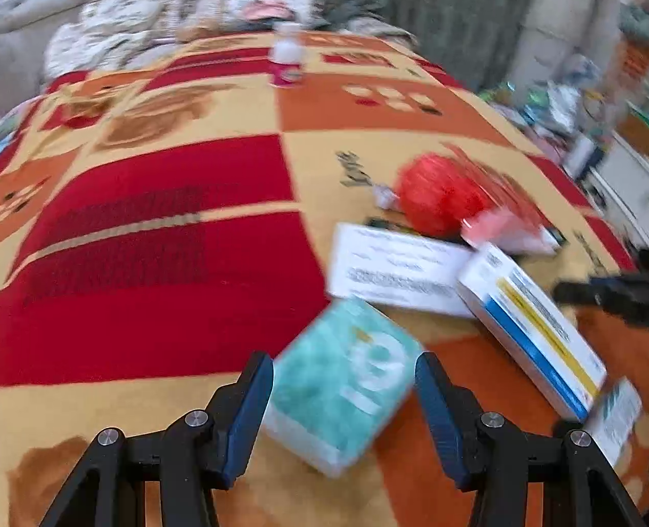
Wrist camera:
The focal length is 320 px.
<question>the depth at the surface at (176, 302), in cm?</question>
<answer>17.8 cm</answer>
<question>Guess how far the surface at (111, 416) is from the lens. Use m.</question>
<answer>0.127 m</answer>
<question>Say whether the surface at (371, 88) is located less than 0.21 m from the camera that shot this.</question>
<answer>no</answer>
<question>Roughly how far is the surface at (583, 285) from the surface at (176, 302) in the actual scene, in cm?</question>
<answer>27.2 cm</answer>
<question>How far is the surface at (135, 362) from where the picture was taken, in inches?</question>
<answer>5.9 in</answer>
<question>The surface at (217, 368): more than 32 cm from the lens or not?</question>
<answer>no</answer>
